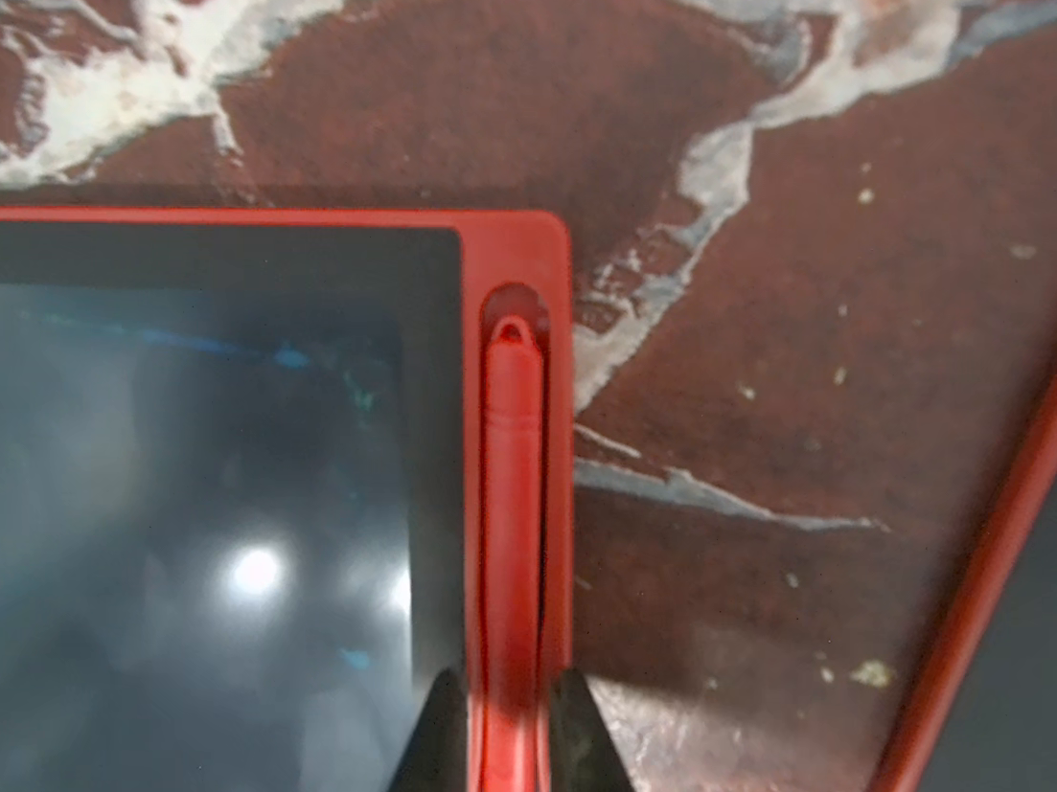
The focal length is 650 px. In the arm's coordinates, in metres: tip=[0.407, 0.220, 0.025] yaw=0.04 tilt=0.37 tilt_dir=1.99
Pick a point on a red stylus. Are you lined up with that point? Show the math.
Red stylus: pixel (513, 524)
Where the gripper would land: (510, 694)
Gap right in the image ≈ 0.001 m
Gap up in the image ≈ 0.025 m
Image right, in the arm's axes = (cos(yaw), sin(yaw)) = (cos(0.04), sin(0.04)) = (0.999, 0.040)
Image up, in the arm's axes = (-sin(yaw), cos(yaw)) = (-0.040, 0.999)
Move = gap right × image right + gap up × image up = 0.001 × (0.999, 0.040) + 0.025 × (-0.040, 0.999) = (0.000, 0.025) m
Goal = tip + move = (0.407, 0.220) + (0.000, 0.025) = (0.407, 0.245) m
Distance to move = √(0.000² + 0.025²) = 0.025 m
Lined up (within 0.02 m)? 0.025 ≥ 0.02, so no
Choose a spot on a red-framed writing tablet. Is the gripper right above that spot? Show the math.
Red-framed writing tablet: pixel (0, 515)
Where the gripper would land: (510, 694)
Gap right in the image ≈ -0.091 m
Gap up in the image ≈ 0.018 m
Image right, in the arm's axes = (cos(yaw), sin(yaw)) = (cos(0.04), sin(0.04)) = (0.999, 0.040)
Image up, in the arm's axes = (-sin(yaw), cos(yaw)) = (-0.040, 0.999)
Move = gap right × image right + gap up × image up = -0.091 × (0.999, 0.040) + 0.018 × (-0.040, 0.999) = (-0.092, 0.014) m
Goal = tip + move = (0.407, 0.220) + (-0.092, 0.014) = (0.315, 0.234) m
Distance to move = √((-0.092)² + 0.014²) = 0.093 m
Lined up (within 0.02 m)? 0.093 ≥ 0.02, so no
